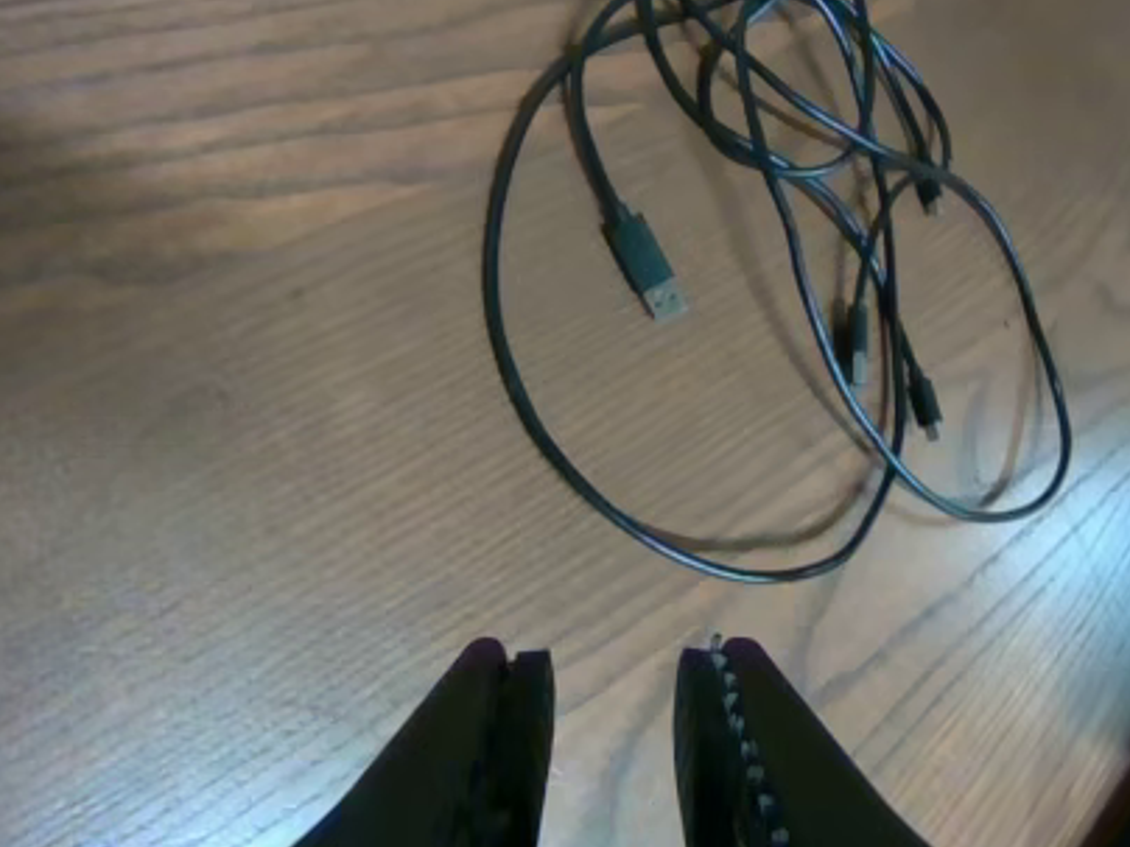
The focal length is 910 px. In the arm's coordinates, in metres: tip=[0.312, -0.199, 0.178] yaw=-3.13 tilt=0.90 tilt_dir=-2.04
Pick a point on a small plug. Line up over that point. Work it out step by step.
Small plug: at (639, 252)
Going straight down, the gripper lands at: (263, 667)
Offset right in the image ≈ 0.113 m
Offset up in the image ≈ 0.148 m
Image right, in the arm's axes = (cos(yaw), sin(yaw)) = (cos(-3.13), sin(-3.13)) = (-1.000, -0.012)
Image up, in the arm's axes = (-sin(yaw), cos(yaw)) = (0.012, -1.000)
Move = offset right * image right + offset up * image up = 0.113 * (-1.000, -0.012) + 0.148 * (0.012, -1.000) = (-0.111, -0.149) m
Target = tip + move = (0.312, -0.199) + (-0.111, -0.149) = (0.201, -0.348) m
Length of the move = sqrt((-0.111)^2 + (-0.149)^2) = 0.186 m
Lined up already (within 0.02 m)? 0.186 >= 0.02, so no
